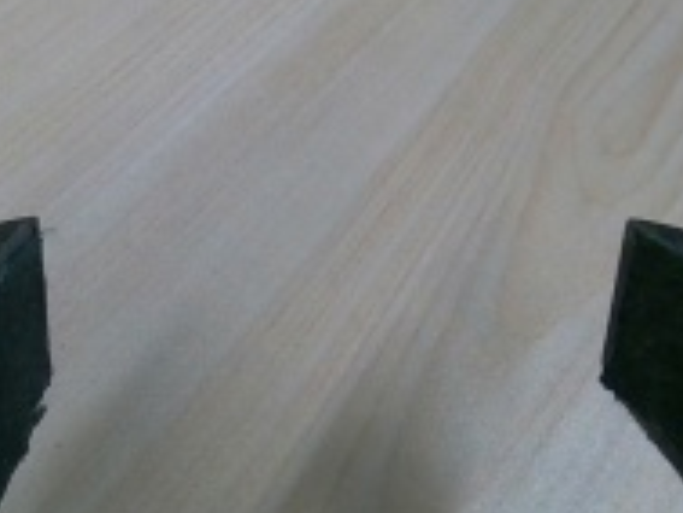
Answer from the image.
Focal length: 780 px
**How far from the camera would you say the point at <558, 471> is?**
5.2 in

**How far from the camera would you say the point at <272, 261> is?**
5.4 in

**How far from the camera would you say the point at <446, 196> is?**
6.0 in

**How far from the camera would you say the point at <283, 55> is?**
6.3 in

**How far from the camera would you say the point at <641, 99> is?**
6.9 in

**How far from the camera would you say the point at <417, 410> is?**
5.1 in

